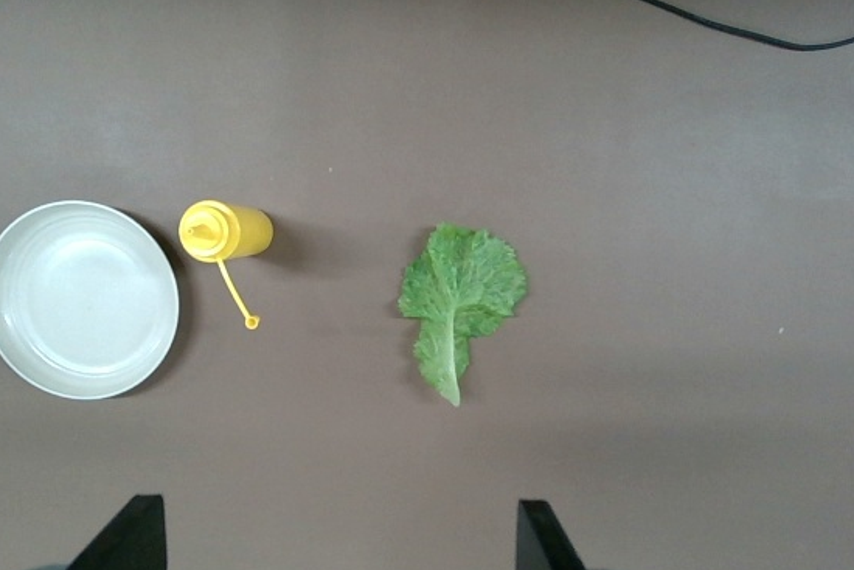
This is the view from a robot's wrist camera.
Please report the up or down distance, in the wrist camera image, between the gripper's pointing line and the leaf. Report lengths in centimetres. 2.1 cm up
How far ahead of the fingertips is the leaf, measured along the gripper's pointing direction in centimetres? 42.6 cm
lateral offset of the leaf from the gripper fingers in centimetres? 9.3 cm right
